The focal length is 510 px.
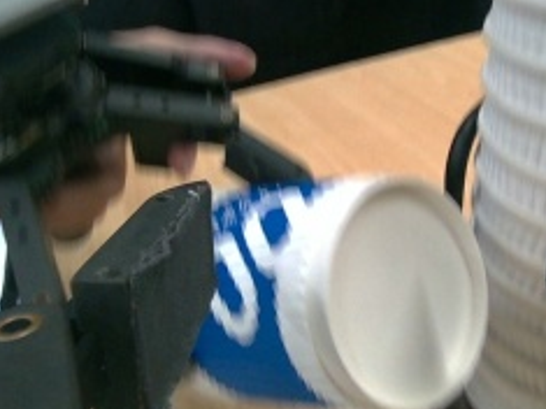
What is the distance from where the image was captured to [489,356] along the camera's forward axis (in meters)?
0.181

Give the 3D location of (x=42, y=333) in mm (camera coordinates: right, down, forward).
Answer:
(-28, 16, 67)

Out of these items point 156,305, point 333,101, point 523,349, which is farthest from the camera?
point 333,101

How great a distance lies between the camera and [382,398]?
11.6cm

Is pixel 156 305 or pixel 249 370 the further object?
pixel 249 370

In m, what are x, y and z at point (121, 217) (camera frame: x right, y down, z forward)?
(-0.108, 0.009, 0.385)

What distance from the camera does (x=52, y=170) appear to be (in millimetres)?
185

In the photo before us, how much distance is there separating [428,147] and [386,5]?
106.1 centimetres

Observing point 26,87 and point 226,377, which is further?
point 26,87

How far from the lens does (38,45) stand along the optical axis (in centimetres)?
16.4

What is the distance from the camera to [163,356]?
0.258 feet

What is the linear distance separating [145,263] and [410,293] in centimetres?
7.8

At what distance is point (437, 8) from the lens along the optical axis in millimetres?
1389

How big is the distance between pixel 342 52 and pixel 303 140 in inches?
38.59

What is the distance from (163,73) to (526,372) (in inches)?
6.74

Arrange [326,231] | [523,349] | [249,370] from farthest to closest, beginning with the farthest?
1. [523,349]
2. [249,370]
3. [326,231]

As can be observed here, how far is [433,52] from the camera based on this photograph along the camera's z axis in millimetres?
579

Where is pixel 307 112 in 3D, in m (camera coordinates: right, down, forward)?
(0.035, -0.090, 0.490)

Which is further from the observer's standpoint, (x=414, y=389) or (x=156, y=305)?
(x=414, y=389)

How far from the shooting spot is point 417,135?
1.385 feet

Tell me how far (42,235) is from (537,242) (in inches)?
5.88

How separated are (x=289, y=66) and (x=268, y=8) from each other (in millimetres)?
155

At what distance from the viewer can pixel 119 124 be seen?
189mm
